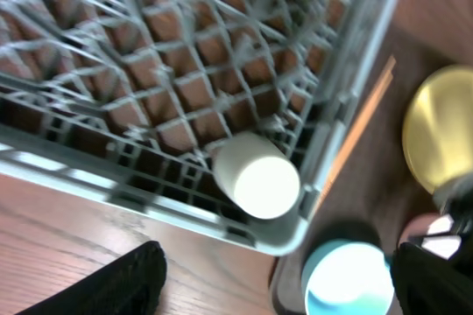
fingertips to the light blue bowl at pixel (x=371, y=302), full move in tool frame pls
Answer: 12.6 centimeters to the right, 26.0 centimeters down, 17.9 centimeters forward
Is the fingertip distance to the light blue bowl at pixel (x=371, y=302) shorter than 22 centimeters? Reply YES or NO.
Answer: NO
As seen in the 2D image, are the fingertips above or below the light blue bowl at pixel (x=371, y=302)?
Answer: above
